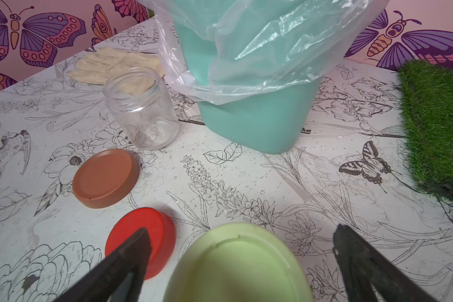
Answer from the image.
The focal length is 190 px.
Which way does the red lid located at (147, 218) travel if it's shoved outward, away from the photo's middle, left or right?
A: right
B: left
B: left
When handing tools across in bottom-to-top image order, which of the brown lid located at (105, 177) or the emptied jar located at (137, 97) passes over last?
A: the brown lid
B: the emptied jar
B: the emptied jar
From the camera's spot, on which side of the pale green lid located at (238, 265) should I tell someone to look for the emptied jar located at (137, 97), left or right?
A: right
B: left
B: left
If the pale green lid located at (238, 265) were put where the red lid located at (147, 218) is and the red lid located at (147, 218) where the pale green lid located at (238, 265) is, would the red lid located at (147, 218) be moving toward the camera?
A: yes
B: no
A: yes
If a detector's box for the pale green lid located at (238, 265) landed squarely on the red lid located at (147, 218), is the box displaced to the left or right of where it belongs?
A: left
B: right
A: left
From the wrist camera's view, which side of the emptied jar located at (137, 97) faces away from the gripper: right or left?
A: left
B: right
A: left
